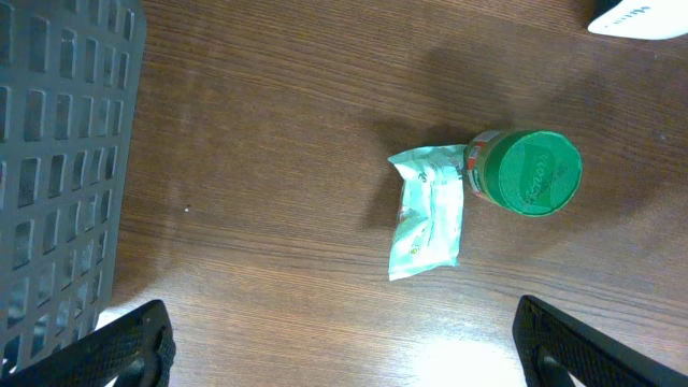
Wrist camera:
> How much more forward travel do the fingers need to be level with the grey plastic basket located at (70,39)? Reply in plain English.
Projected onto the approach axis, the distance from the fingertips to the grey plastic basket comes to 16.3 cm.
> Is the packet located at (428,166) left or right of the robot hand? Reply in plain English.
Relative to the end effector, the packet falls on the right.
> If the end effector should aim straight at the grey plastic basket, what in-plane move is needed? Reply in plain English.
For a straight-on approach to the grey plastic basket, shift the end effector 17.0 cm left and 6.4 cm up.
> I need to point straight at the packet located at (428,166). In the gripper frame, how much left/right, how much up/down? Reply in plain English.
To line the gripper up with the packet located at (428,166) in its own frame, it should move 7.1 cm right and 3.7 cm down.
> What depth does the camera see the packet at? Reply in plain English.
In camera coordinates, the packet has a depth of 29.7 cm.
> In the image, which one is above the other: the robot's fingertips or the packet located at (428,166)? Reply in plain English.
In the image, the packet located at (428,166) is above the robot's fingertips.
